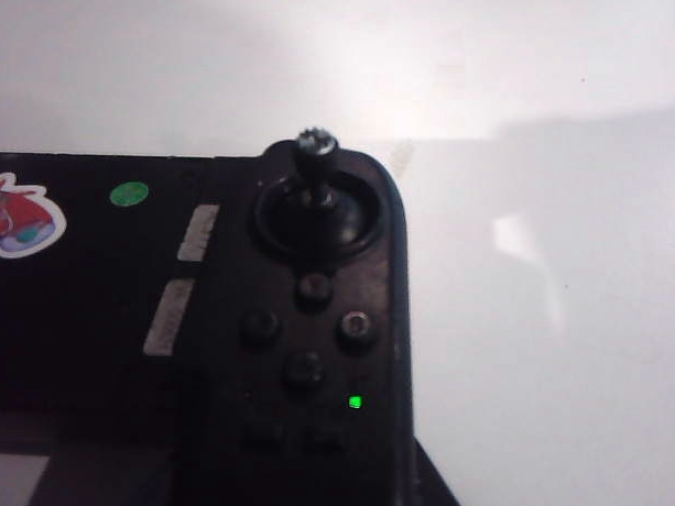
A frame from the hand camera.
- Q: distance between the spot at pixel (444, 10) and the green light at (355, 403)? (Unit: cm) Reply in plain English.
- The real-world distance between the spot at pixel (444, 10) and the green light at (355, 403) is approximately 21.7 centimetres.
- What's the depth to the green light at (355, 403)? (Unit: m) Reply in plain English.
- The camera is separated from the green light at (355, 403) by 0.085 metres.
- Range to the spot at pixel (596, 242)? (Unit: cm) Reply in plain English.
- Relative to the camera, the spot at pixel (596, 242) sits at a depth of 16.2 centimetres.
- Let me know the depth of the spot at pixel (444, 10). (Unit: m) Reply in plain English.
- Along the camera's viewing axis, the spot at pixel (444, 10) is 0.242 metres out.
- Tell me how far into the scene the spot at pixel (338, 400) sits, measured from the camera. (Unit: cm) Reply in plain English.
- Seen from the camera, the spot at pixel (338, 400) lies at a depth of 8.6 centimetres.
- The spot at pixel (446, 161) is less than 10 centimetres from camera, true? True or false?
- false
